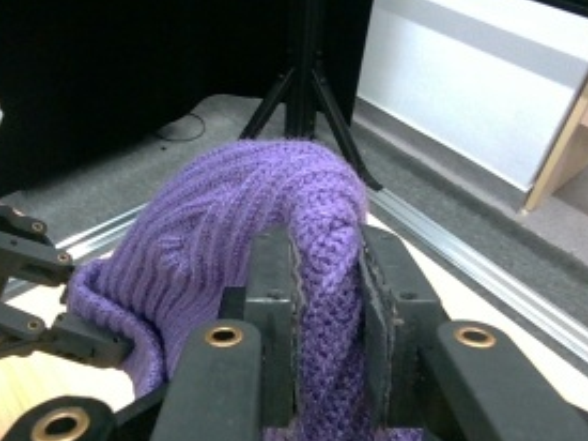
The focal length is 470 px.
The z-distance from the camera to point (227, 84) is 1.7m.
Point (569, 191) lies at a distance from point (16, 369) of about 1.6m.
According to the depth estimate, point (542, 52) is 1.2m from the camera.
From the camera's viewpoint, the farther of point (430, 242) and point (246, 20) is point (246, 20).
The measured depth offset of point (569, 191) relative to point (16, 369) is 1.1m.
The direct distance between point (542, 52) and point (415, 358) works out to 1.4m.
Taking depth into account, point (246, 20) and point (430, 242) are 1.0m apart.
